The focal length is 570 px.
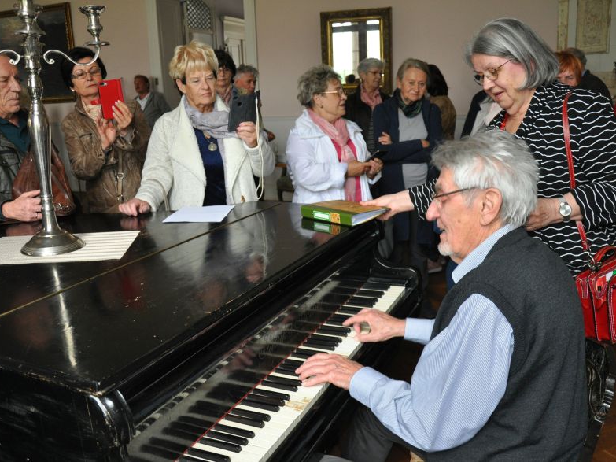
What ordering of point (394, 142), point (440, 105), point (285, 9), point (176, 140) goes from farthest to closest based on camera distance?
1. point (285, 9)
2. point (440, 105)
3. point (394, 142)
4. point (176, 140)

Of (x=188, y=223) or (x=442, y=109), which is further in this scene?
(x=442, y=109)

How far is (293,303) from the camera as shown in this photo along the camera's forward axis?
65.7 inches

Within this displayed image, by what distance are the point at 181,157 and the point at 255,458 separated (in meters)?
1.89

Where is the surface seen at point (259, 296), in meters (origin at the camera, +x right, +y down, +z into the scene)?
(-0.13, 0.17, 1.50)

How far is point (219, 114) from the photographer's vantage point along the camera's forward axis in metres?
2.93

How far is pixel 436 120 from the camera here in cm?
421

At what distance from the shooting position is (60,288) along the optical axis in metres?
1.62

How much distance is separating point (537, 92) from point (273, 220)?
111 centimetres

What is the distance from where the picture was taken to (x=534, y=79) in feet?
6.23

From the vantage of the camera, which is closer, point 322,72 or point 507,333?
point 507,333

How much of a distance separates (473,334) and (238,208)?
5.38 ft

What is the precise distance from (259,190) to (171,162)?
0.53 meters

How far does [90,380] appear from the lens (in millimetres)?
1049

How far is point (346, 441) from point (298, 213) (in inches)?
37.1

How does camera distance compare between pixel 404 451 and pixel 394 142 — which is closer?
pixel 404 451

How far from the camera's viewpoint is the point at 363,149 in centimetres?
366

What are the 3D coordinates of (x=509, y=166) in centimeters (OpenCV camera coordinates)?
(49, -16, 137)

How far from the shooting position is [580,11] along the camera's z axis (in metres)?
6.07

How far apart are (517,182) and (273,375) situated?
0.81 meters

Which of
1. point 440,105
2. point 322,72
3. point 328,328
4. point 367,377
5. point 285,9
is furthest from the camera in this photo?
point 285,9

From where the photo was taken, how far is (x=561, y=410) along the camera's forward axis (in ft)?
4.10

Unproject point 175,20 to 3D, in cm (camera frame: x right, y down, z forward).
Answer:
(-199, -317, 876)
